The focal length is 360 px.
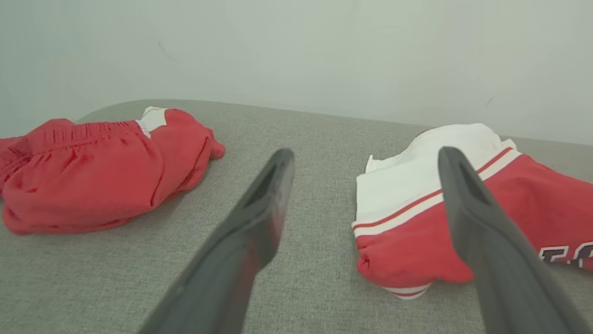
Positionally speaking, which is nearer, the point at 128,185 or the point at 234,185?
the point at 128,185

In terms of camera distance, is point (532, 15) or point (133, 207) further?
point (532, 15)

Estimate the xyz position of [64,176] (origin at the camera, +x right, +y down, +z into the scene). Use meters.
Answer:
(-0.156, 0.006, 0.268)

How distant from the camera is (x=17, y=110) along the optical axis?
2.460 ft

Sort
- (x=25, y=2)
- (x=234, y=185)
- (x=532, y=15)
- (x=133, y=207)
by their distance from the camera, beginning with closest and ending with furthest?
(x=133, y=207) < (x=234, y=185) < (x=532, y=15) < (x=25, y=2)

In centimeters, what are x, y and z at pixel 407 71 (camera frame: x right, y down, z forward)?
(19.1, -16.6, 58.4)

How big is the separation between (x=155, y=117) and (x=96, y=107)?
39.4cm

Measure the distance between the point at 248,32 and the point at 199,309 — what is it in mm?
594

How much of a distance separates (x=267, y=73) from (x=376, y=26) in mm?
205

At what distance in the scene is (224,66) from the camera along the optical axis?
2.090 feet

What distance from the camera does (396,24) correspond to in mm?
552

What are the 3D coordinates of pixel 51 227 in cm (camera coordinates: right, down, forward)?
(-16.6, 4.1, 27.3)

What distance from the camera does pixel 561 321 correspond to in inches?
2.22

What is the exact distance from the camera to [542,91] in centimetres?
55.7

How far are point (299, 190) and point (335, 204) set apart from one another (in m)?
0.036

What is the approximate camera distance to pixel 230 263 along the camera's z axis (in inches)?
3.02

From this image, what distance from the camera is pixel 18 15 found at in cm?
65.5

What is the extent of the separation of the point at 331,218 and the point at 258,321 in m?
0.097

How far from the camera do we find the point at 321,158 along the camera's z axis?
367mm

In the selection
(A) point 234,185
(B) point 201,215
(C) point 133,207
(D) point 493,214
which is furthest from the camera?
(A) point 234,185

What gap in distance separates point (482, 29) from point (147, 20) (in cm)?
55.7

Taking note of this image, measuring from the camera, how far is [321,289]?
0.239 meters

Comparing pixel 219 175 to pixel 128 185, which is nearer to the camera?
pixel 128 185
